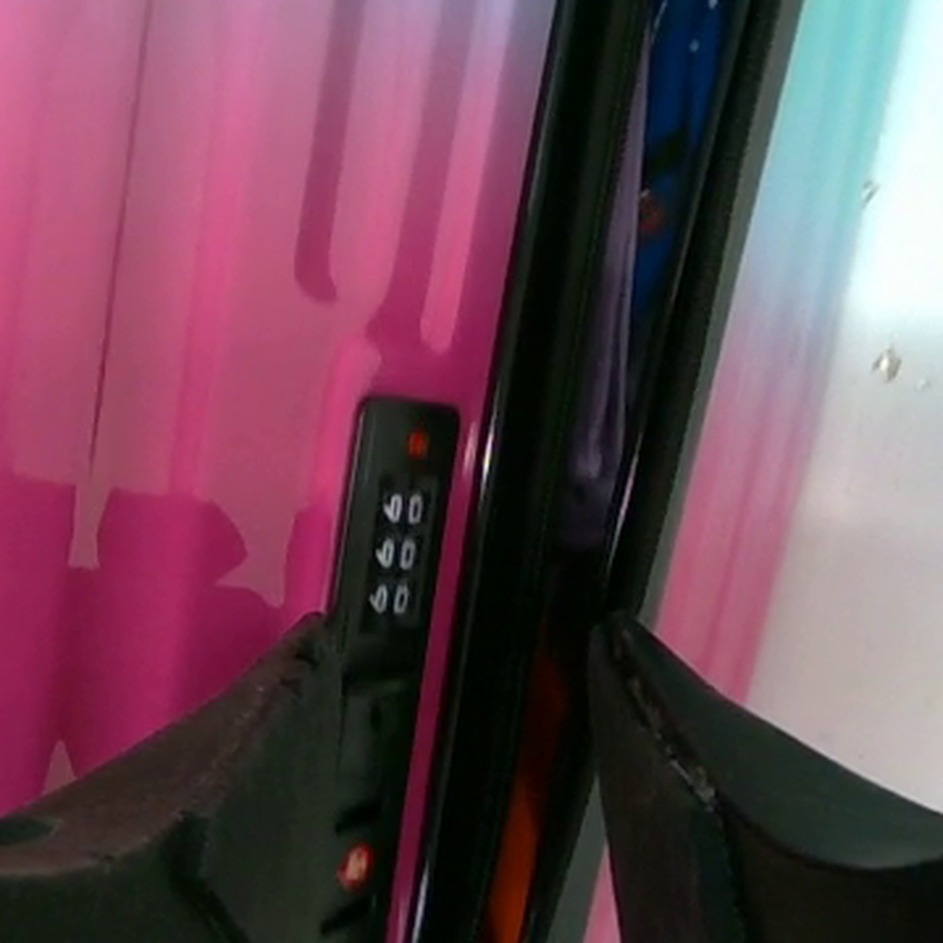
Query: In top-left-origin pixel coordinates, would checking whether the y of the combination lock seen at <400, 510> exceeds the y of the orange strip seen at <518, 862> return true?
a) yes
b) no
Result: b
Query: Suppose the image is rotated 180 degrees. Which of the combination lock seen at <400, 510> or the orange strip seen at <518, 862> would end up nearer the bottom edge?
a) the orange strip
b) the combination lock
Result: b
